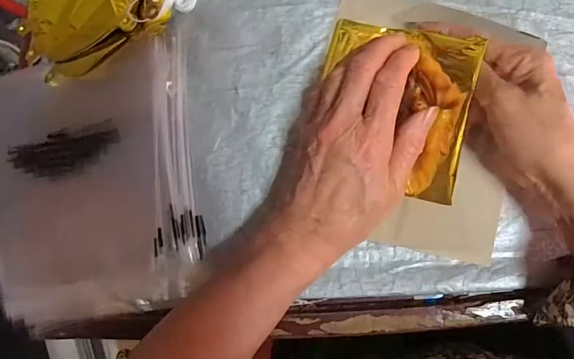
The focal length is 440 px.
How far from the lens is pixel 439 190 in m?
0.306

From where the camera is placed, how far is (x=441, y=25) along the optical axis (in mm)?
306

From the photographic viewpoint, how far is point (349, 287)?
328 millimetres

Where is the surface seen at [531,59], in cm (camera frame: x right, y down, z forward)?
(15.7, -8.6, 25.5)

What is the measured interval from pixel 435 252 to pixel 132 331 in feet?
0.841

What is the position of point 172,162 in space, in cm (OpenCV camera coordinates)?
(-9.3, -1.5, 34.5)

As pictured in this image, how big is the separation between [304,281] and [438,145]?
13.7cm

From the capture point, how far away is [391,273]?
0.325 m

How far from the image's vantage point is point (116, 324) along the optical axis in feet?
1.110

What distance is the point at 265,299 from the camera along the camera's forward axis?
0.290 m

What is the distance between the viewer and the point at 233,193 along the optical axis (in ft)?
1.138

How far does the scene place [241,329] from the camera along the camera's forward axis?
0.285 metres

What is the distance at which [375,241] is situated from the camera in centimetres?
33.2

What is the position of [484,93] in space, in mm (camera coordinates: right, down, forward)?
(129, -61, 271)
